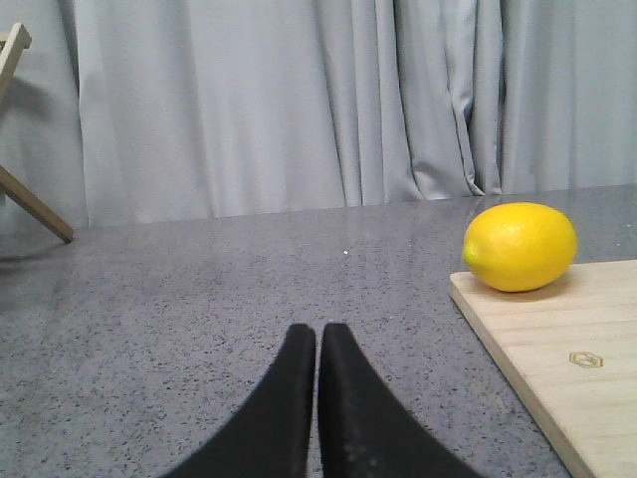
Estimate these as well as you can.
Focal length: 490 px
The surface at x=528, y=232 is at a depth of 13.5 inches.
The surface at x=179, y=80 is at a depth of 27.0 inches.
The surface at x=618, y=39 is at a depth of 27.8 inches.
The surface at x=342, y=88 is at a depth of 27.8 inches.
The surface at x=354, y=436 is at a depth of 2.8 inches.
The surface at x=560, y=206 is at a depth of 25.7 inches.
